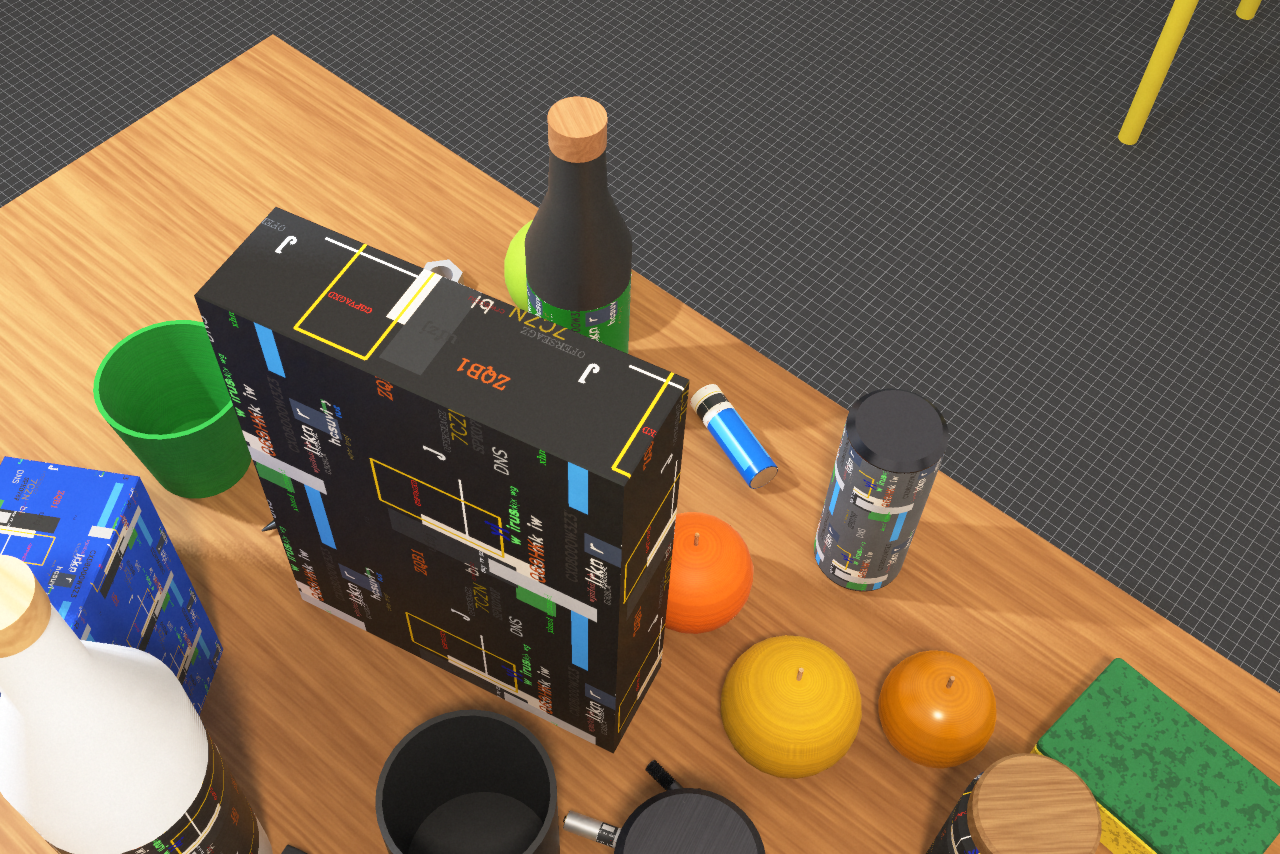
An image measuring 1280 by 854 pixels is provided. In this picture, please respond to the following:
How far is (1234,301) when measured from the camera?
1.85 metres

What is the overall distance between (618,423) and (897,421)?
22.1cm

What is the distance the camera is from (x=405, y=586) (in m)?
0.71

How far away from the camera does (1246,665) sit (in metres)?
1.54

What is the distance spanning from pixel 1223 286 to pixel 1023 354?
1.036 ft

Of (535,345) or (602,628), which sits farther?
(602,628)

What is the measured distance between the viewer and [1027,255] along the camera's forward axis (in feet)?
6.19

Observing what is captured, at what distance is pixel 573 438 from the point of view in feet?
1.77

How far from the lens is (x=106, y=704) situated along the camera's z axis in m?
0.51

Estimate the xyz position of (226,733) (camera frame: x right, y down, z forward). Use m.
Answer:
(-0.223, 0.165, 0.747)

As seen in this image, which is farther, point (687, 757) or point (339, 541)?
point (687, 757)

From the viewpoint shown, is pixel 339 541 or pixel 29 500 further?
pixel 339 541

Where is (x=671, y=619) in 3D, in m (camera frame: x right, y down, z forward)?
(0.017, 0.105, 0.755)

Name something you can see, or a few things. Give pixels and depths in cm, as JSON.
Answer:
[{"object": "bottle", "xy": [580, 232], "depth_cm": 73.7}, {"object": "box", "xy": [456, 469], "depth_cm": 58.2}]

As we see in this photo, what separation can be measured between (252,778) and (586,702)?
18.5 cm

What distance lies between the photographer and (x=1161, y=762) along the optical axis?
2.336ft

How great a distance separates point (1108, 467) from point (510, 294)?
1.04 m

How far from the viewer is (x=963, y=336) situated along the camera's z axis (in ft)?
5.91
